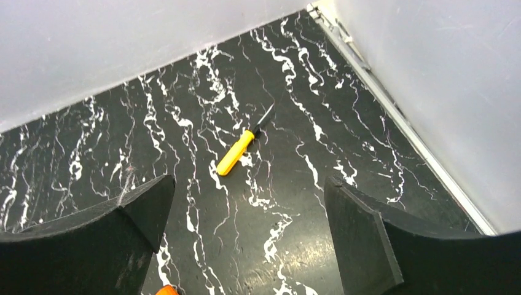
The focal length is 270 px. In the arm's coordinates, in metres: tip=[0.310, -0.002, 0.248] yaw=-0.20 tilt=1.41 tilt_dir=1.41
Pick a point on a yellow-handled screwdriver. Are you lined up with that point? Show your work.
Yellow-handled screwdriver: pixel (238, 150)
Spot straight below the gripper: (293, 253)
Offset right in the image ≈ -0.074 m
Offset up in the image ≈ 0.154 m
Image right, in the arm's axes = (cos(yaw), sin(yaw)) = (cos(-0.20), sin(-0.20)) = (0.980, -0.199)
Image up, in the arm's axes = (-sin(yaw), cos(yaw)) = (0.199, 0.980)
Move = offset right × image right + offset up × image up = -0.074 × (0.980, -0.199) + 0.154 × (0.199, 0.980) = (-0.042, 0.166) m
Goal = tip + move = (0.310, -0.002) + (-0.042, 0.166) = (0.268, 0.164) m
Distance to move = √((-0.042)² + 0.166²) = 0.171 m
Lined up (within 0.02 m)? 0.171 ≥ 0.02, so no
